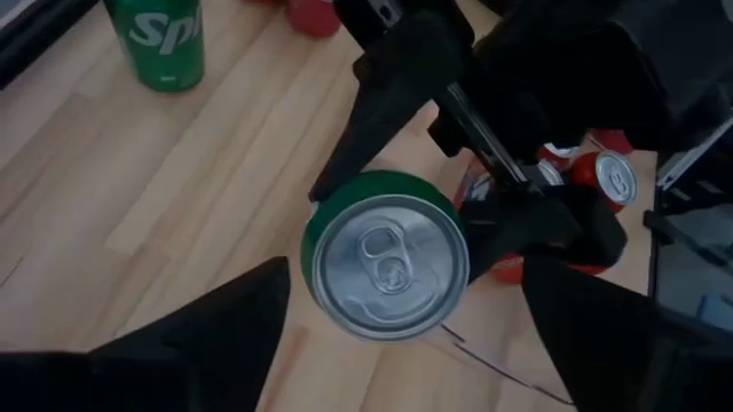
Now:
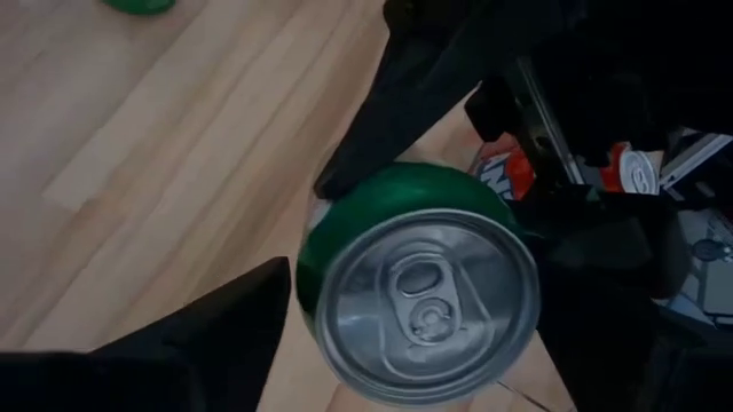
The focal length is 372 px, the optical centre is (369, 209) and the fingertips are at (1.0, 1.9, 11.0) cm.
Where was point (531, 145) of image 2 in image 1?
[481, 155]
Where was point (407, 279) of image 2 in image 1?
[371, 245]
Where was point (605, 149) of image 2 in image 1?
[533, 150]
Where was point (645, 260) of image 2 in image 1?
[577, 234]
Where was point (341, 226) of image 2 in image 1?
[325, 214]
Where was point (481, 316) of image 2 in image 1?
[428, 270]
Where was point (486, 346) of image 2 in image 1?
[436, 294]
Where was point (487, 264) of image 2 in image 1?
[426, 232]
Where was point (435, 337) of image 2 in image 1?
[397, 286]
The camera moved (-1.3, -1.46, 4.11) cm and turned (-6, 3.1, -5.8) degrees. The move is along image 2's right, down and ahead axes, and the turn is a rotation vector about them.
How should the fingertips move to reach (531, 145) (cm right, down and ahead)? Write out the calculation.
In image 1: (481, 155)
Lens distortion: small
Without the rotation = (481, 155) rotated by (6, -3.1, 5.8) degrees = (468, 126)
Shift in x = 468 − 531 = -63 px
Pixels from centre = 468 − 369 = 99 px
Depth = (focal length × move right − pixels from centre × move ahead) ÷ shift = (372 × (-1.3) − 99 × 4.11) ÷ (-63) = (-483.6 − 406.89) ÷ (-63) = -890.49 ÷ (-63) = 14.1 cm
Right of the camera = (x − centre x) × depth ÷ focal length = (531 − 369) × 14.1 ÷ 372 = 6.1 cm
Down from the camera = (y − centre y) × depth ÷ focal length = (145 − 209) × 14.1 ÷ 372 = -2.4 cm
Offset = (right, down, depth) − fingertips = (6.1, -2.4, 14.1) − (1.0, 1.9, 11.0) = (5.1, -4.3, 3.1) cm
Is that point where the fingertips would close? no
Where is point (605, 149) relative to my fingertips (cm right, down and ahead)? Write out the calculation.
In image 1: (533, 150)
Lens distortion: small
Without the rotation = (533, 150) rotated by (6, -3.1, 5.8) degrees = (520, 127)
Shift in x = 520 − 605 = -85 px
Pixels from centre = 520 − 369 = 151 px
Depth = (focal length × move right − pixels from centre × move ahead) ÷ shift = (372 × (-1.3) − 151 × 4.11) ÷ (-85) = (-483.6 − 620.61) ÷ (-85) = -1104.21 ÷ (-85) = 13.0 cm
Right of the camera = (x − centre x) × depth ÷ focal length = (605 − 369) × 13.0 ÷ 372 = 8.2 cm
Down from the camera = (y − centre y) × depth ÷ focal length = (149 − 209) × 13.0 ÷ 372 = -2.1 cm
Offset = (right, down, depth) − fingertips = (8.2, -2.1, 13.0) − (1.0, 1.9, 11.0) = (7.2, -4.0, 2.0) cm
Is that point where the fingertips would close? no
